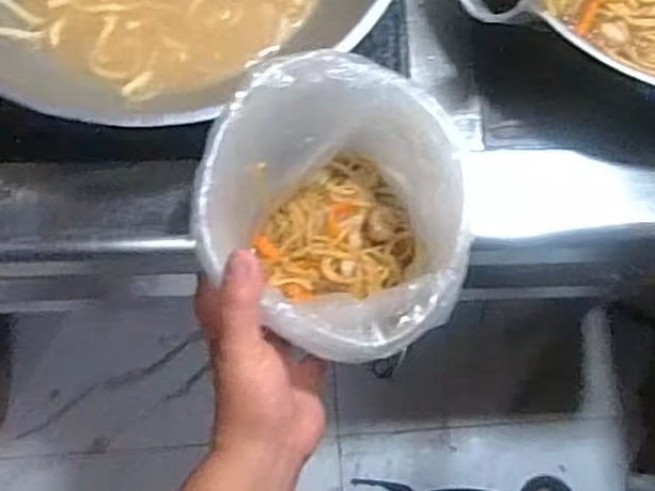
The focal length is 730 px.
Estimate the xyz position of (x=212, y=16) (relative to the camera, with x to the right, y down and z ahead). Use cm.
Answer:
(-8.1, -16.1, 51.0)

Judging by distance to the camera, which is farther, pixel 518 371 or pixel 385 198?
pixel 518 371

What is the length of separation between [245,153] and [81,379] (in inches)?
40.59

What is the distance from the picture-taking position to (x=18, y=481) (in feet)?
4.24

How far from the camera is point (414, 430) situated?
125.7 centimetres

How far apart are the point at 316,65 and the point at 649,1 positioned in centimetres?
26.9

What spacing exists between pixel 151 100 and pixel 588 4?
0.31 metres

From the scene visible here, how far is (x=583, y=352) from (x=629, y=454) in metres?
0.19

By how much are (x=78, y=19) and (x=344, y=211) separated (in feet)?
0.75

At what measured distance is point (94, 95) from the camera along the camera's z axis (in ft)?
1.54

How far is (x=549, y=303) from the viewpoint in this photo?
4.024 feet

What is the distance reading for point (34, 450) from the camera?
51.04 inches

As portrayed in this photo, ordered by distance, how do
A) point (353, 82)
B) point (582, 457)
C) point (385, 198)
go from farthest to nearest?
point (582, 457) > point (385, 198) > point (353, 82)

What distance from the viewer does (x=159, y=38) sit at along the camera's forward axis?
1.645 feet

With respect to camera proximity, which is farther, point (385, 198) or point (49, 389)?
point (49, 389)

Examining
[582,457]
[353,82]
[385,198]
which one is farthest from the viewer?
[582,457]

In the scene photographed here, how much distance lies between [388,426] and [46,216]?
828mm

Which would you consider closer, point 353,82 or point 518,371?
point 353,82

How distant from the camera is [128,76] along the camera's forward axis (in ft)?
1.60

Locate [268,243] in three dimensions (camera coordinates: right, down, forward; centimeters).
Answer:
(-3.8, -0.1, 46.7)

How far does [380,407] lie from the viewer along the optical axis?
49.33 inches

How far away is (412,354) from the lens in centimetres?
125.3

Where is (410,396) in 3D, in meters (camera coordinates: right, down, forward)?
(0.144, 0.261, 1.253)
